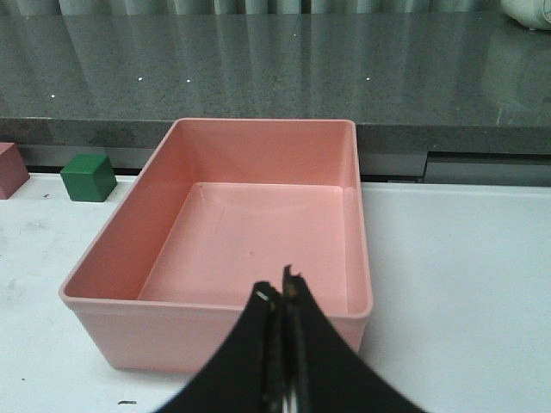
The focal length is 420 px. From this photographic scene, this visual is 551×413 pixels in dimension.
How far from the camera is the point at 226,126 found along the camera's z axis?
1.855ft

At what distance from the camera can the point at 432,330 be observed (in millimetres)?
409

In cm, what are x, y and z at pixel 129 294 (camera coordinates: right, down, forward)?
(-14.6, 10.0, 43.4)

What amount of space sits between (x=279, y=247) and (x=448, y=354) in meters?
0.208

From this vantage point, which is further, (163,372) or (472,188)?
(472,188)

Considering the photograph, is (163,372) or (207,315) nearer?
(207,315)

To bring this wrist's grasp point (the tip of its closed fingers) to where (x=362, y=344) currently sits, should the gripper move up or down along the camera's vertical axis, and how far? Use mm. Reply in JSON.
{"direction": "down", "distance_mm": 107}

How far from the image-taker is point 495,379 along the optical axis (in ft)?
1.206

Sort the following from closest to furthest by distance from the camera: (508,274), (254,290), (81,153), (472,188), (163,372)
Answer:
(254,290) → (163,372) → (508,274) → (472,188) → (81,153)

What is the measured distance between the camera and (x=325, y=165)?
0.582m

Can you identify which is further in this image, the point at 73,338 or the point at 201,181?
the point at 201,181

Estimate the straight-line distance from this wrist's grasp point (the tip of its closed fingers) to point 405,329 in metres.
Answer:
0.334

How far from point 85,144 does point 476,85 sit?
595mm

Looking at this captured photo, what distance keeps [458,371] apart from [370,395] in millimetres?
365

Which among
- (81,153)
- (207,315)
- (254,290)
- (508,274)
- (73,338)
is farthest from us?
(81,153)

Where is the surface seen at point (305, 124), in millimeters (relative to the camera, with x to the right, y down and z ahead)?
(42, -94, 551)

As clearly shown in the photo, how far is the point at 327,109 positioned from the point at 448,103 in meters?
0.170

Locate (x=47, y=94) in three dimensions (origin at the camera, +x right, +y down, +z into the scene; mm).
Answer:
(-354, -161, 674)

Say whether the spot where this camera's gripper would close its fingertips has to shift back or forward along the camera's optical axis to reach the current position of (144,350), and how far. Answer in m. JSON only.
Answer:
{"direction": "forward", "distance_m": 0.244}

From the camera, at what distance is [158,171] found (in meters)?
0.502

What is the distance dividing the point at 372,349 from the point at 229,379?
0.357m

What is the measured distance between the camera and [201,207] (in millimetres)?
572

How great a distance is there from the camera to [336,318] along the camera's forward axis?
0.304 metres

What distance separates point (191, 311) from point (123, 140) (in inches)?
15.07

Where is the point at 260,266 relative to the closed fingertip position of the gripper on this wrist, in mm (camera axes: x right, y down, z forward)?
(-17, 47, 363)

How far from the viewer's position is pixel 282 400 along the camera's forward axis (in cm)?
9.6

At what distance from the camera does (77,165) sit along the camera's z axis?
0.589 m
